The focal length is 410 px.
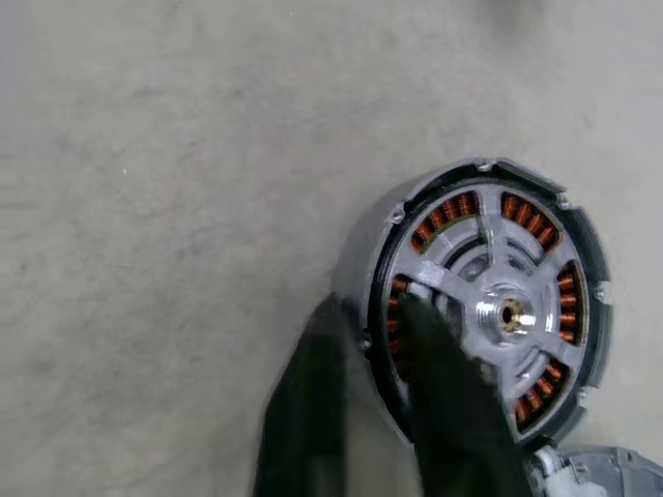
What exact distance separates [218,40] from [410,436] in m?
0.122

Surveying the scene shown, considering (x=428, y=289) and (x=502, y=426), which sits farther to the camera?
(x=428, y=289)

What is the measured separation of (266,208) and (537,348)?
8.5cm

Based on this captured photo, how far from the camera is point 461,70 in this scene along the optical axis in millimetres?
158

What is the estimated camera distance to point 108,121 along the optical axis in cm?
10.8

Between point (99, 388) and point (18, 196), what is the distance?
0.166 ft

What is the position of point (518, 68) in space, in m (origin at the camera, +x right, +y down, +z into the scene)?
(0.080, -0.074, 0.169)

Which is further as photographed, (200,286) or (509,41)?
(509,41)

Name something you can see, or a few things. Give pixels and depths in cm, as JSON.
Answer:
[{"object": "grey lid", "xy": [496, 311], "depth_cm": 10.5}, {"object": "spoked rotor", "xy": [534, 218], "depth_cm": 12.0}]

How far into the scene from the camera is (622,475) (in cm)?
12.3

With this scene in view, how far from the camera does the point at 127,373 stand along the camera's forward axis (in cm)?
10.1

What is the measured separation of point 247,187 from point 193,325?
0.136ft

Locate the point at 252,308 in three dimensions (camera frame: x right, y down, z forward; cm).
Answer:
(-2.1, 1.7, 11.5)

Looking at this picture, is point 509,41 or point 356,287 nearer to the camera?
point 356,287

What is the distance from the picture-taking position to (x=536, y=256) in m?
0.117

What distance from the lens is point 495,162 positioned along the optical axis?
116 mm

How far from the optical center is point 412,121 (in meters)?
0.146

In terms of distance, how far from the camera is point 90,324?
10.0 cm
